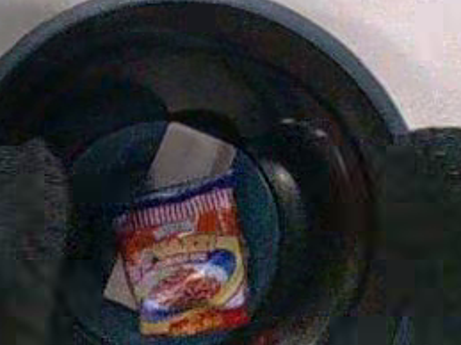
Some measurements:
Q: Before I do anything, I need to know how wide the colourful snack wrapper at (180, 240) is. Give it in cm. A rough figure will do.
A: Approximately 10 cm.
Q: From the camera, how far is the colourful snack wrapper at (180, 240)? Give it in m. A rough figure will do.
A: Approximately 0.61 m.
